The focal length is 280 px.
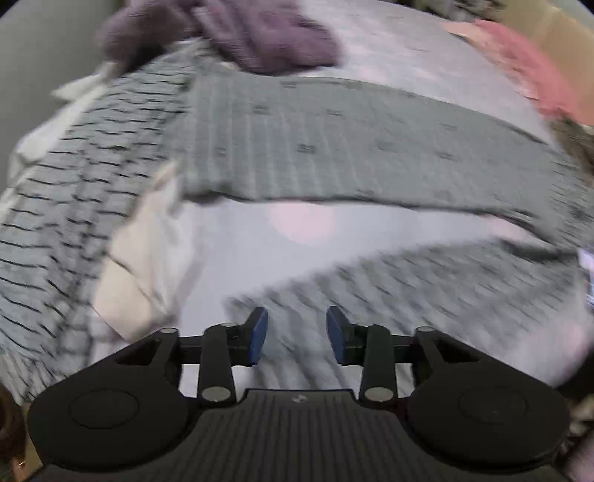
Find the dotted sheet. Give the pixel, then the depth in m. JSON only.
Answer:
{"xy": [297, 230], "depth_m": 0.315}

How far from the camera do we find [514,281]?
0.32 m

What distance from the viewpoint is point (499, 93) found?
0.61 meters

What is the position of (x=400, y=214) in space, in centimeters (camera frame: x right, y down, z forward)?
(12.9, -4.5, 33.9)

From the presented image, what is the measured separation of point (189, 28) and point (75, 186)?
35.9 centimetres

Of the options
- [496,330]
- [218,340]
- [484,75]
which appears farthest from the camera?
[484,75]

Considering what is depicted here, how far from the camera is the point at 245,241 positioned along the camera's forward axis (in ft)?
1.00

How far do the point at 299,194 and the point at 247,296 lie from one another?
0.14m

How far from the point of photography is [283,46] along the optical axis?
392mm

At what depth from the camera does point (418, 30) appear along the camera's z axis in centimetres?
77.8

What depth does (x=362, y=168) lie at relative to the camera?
0.36 metres

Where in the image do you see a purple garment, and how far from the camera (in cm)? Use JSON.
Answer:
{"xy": [260, 37], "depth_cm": 38.2}

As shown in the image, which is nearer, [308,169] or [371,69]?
[308,169]

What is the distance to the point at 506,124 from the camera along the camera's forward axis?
51.8 cm

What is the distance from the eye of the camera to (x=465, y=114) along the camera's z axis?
0.49 meters

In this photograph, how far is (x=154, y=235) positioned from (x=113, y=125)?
0.18 m

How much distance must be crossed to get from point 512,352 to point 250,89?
57.3 centimetres

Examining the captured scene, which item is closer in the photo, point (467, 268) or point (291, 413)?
point (291, 413)

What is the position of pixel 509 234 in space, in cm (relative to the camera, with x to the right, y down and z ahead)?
(33.9, -2.5, 35.6)

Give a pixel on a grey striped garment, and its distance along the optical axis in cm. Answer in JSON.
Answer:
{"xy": [297, 145], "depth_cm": 37.1}
